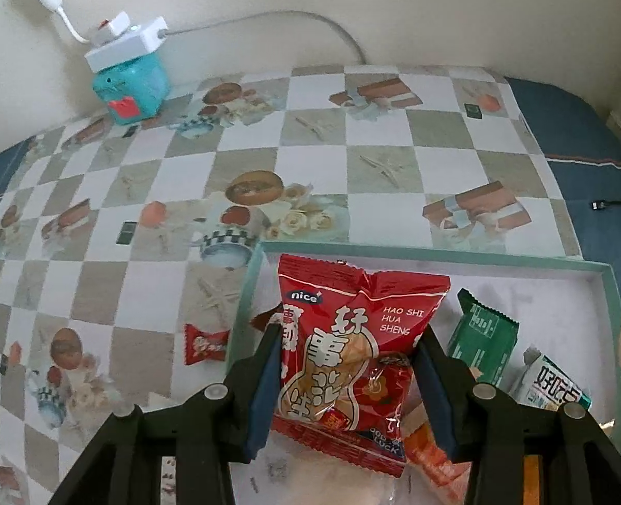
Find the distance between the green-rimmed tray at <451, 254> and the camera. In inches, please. 8.0 in
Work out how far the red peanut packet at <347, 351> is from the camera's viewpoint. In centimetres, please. 10.6 cm
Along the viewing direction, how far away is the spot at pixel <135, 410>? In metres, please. 0.071 m
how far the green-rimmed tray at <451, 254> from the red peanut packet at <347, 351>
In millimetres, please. 133 mm
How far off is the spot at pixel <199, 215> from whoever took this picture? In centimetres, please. 27.3 cm
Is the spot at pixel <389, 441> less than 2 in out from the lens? no
